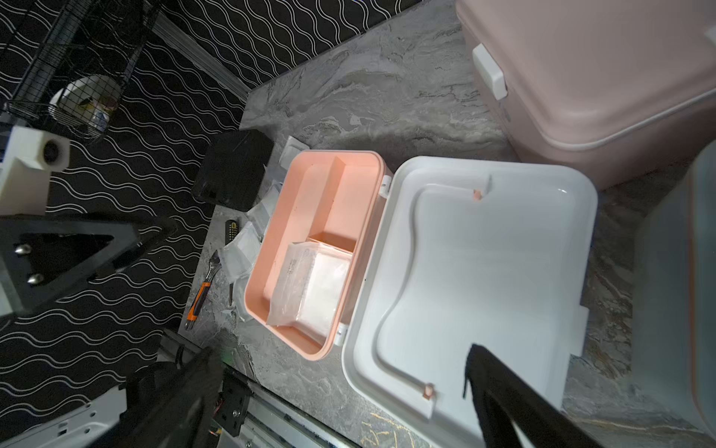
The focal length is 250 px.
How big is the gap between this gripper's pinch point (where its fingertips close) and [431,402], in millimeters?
160

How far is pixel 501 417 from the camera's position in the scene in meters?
0.08

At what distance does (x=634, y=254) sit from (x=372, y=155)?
0.27 metres

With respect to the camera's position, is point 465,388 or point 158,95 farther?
point 158,95

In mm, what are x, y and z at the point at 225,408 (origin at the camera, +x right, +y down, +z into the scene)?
(-219, 318, 452)

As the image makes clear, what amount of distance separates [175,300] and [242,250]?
304mm

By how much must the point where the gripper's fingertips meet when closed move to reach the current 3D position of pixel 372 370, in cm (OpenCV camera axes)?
(2.4, 8.3, 14.3)

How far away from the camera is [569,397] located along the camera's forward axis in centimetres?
23.3

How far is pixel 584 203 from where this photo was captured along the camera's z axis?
186mm

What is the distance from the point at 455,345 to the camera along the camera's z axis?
0.703 feet

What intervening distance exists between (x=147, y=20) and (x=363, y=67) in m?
0.56

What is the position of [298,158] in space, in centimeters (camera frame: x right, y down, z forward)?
(-7.5, -8.9, 39.3)

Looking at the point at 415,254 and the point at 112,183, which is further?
the point at 112,183

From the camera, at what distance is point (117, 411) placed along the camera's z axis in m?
0.37

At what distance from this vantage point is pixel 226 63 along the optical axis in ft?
2.56

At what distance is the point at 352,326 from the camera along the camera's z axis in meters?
0.25

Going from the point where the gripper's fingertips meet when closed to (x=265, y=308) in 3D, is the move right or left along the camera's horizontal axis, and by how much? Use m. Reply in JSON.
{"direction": "left", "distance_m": 0.107}

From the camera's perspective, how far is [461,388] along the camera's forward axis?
20.2cm

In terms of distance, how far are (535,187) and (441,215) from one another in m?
0.08

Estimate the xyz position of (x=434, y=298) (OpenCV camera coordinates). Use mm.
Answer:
(82, 69, 234)

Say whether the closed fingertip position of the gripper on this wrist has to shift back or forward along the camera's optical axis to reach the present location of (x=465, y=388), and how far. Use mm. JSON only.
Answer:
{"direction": "forward", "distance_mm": 104}

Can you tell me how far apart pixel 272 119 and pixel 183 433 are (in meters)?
0.71

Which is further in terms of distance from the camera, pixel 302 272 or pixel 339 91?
pixel 339 91

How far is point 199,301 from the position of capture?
2.012 ft

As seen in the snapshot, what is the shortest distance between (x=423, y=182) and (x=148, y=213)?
0.72 m

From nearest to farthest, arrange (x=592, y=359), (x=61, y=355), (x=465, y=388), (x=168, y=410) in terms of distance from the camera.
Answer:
(x=168, y=410) → (x=465, y=388) → (x=592, y=359) → (x=61, y=355)

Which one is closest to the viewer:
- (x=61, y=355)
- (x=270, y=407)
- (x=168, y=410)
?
(x=168, y=410)
